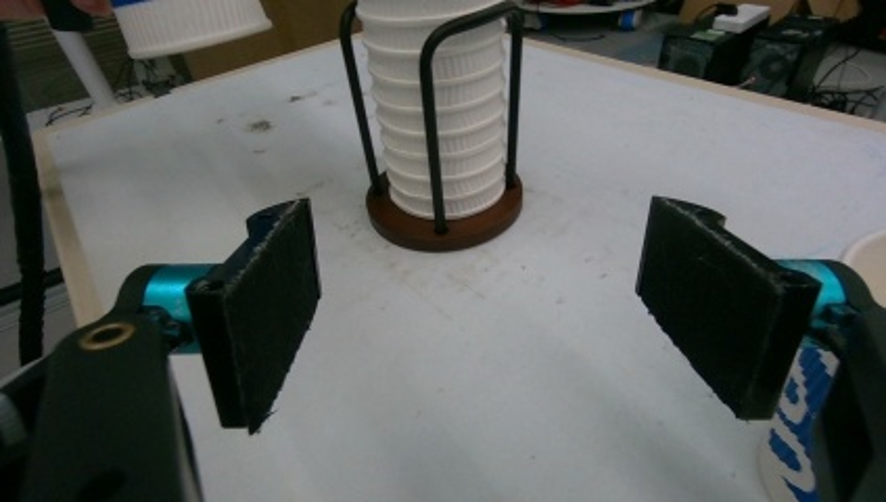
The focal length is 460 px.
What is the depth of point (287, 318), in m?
0.09
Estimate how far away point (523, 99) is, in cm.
44.2
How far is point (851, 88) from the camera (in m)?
1.67
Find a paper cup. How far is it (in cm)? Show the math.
Position in the image: (168, 26)
Edge pixels: (122, 29), (262, 29)
Size in the image = 262 - 122 = 140 px
Actual size ≈ 6.8 cm
Distance from the camera = focal length × actual size / size in the image = 460 × 6.8 / 140 = 22.3 cm
